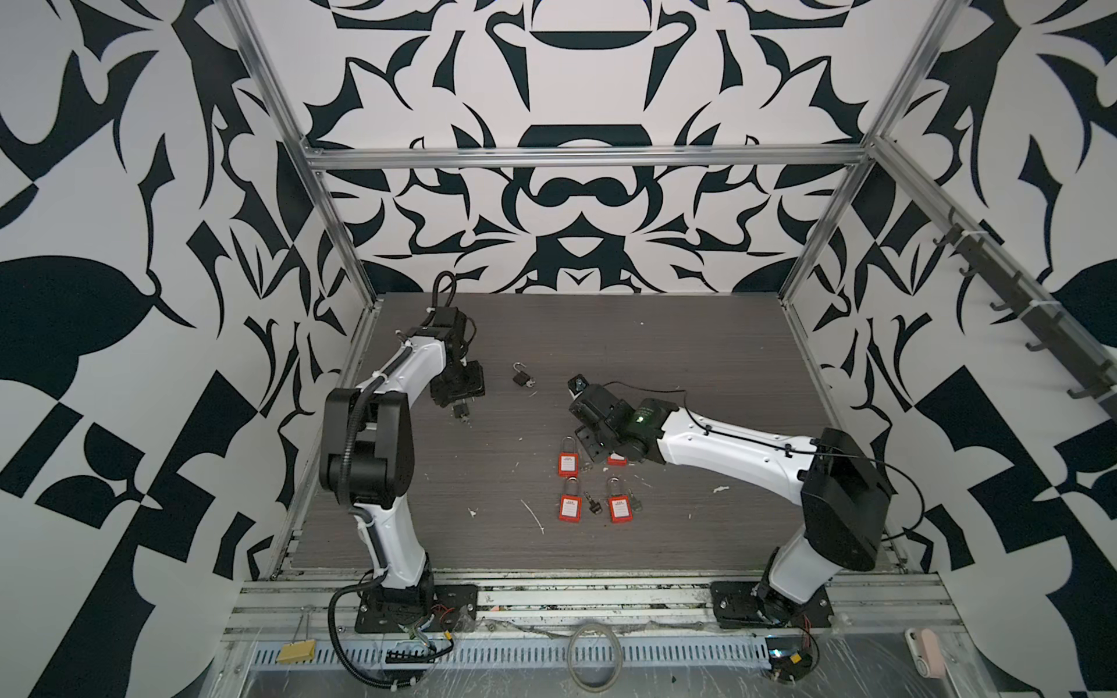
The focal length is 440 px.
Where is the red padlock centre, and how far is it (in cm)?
(621, 510), 84.7 cm
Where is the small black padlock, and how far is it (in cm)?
(522, 377), 106.5 cm
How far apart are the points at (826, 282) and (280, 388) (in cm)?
130.0
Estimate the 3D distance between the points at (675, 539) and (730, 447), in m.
0.391
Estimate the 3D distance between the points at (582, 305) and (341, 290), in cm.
64.4
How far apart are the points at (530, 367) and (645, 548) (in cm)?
47.5
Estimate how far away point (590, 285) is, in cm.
127.1
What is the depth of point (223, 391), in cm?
76.1
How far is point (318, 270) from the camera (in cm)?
105.1
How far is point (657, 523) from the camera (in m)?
0.856
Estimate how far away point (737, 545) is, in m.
0.828
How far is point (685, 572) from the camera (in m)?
0.805
